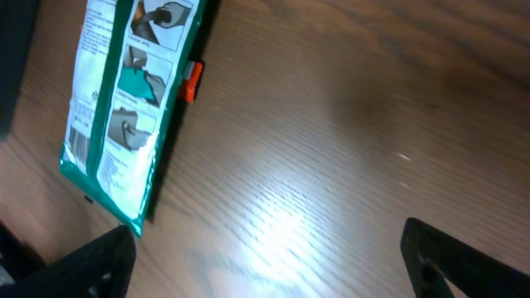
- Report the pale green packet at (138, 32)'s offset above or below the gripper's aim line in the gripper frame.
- About 6.6 centimeters up.
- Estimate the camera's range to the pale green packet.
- The depth is 21.8 centimeters.
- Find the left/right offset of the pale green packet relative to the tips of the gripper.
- 10.2 centimeters left to line up with the pale green packet.
